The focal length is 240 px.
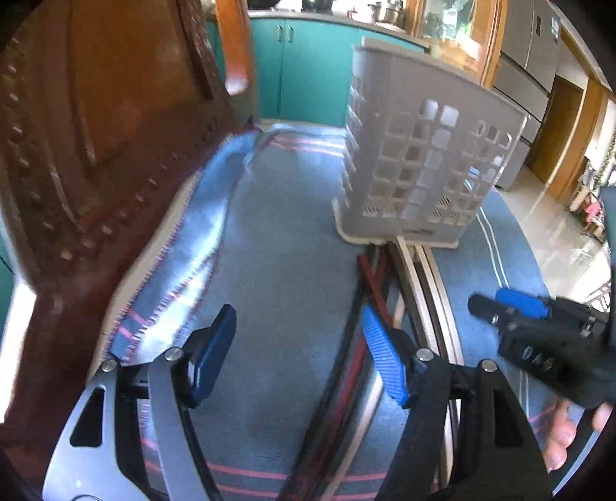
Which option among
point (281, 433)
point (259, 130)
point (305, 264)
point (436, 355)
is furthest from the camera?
point (259, 130)

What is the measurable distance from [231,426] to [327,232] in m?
0.163

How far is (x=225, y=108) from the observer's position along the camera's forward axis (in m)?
0.177

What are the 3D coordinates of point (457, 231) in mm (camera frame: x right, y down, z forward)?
(153, -17, 190)

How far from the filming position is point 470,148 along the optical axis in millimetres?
125

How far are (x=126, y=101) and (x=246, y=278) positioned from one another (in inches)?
5.35

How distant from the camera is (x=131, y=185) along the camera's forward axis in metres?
0.095

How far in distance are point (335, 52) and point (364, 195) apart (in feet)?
4.521

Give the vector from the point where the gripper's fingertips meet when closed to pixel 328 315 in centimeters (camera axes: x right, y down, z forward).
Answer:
(2.0, 1.0, 2.2)

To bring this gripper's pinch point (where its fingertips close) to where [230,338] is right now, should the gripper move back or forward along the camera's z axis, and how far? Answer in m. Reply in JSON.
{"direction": "back", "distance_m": 0.029}

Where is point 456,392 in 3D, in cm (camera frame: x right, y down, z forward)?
(5.7, 5.1, 5.9)

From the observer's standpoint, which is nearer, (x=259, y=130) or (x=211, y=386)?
(x=211, y=386)

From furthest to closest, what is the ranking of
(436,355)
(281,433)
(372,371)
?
(372,371)
(281,433)
(436,355)

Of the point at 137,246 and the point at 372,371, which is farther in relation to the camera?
the point at 372,371

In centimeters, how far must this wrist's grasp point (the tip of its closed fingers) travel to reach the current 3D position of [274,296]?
3.0

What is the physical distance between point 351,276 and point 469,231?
168 mm

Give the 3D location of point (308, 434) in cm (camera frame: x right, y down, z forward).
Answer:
(0.6, 10.3, 10.2)

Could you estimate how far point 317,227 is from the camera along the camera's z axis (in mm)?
204

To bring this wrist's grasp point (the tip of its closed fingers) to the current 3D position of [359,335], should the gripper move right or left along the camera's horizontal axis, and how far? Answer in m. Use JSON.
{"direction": "right", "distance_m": 0.041}

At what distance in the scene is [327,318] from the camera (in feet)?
0.497

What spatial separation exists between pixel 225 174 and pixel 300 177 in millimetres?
79

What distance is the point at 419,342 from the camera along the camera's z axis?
0.453 feet

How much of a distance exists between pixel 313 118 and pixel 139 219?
59.54 inches

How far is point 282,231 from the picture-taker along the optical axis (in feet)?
0.635

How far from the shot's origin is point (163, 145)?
0.115m

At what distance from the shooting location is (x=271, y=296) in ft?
0.512

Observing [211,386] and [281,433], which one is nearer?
[211,386]
